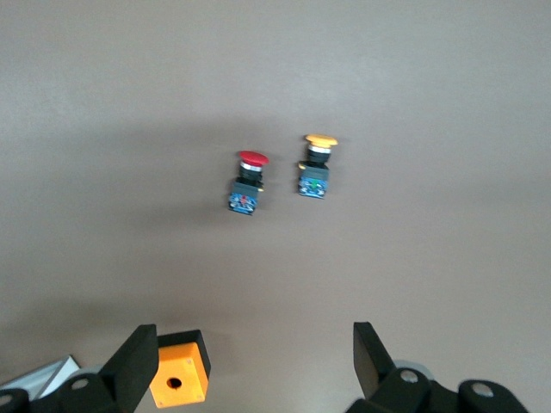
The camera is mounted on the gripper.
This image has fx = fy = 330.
Say the depth of the red-capped button at x=251, y=158. Report lengths in centimetres.

41.2 cm.

The red-capped button at x=251, y=158: how far above or below the gripper axis, as the wrist camera sees it (centimetres)?

Up by 9.1 cm.

Looking at the gripper, is the red-capped button at x=251, y=158 off to its left or its right?

Left.

